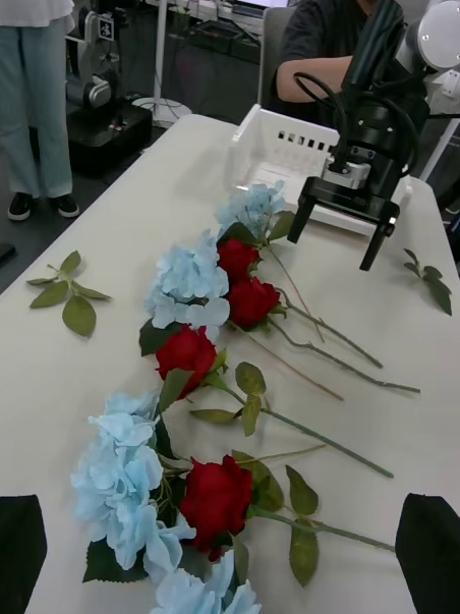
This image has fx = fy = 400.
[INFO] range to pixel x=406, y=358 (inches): 24.2
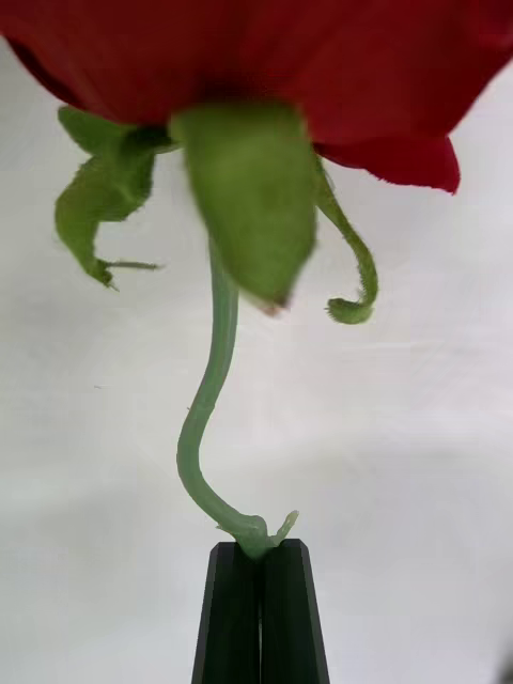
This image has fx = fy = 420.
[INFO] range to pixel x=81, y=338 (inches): 5.8
